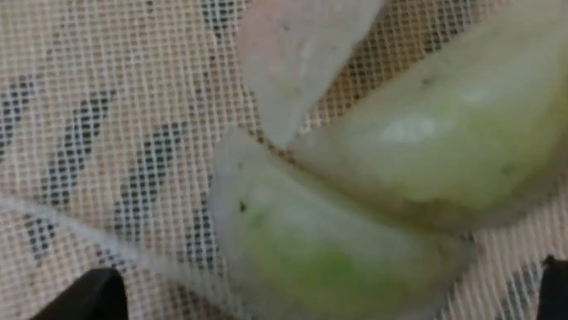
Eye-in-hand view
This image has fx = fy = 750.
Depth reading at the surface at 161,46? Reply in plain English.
Around 13.4 cm.

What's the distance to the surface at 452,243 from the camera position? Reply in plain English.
The camera is 12.8 cm from the surface at 452,243.

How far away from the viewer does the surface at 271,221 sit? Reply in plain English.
Maybe 12.7 cm.

